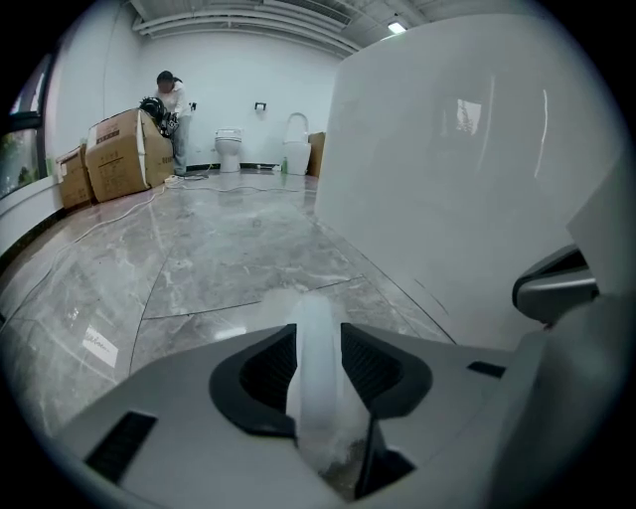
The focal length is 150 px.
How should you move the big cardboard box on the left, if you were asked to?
Support it from underneath or push it slowly along the floor, making sure the person beside it is clear first.

how far the point at [296, 295] from the point at [193, 309]
Answer in mm.
The distance is about 159 mm.

If you stretched a string from the point at [403, 264] straight to the toilet @ [230, 150], how long would it be in mm?
Approximately 2152 mm.

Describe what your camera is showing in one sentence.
A fisheye view past a gripper shows a white room with a shiny grey marble-look floor, a person standing by cardboard boxes, white toilet fixtures near the far wall, and a large glossy white surface on the right.

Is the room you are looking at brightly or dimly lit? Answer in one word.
Brightly

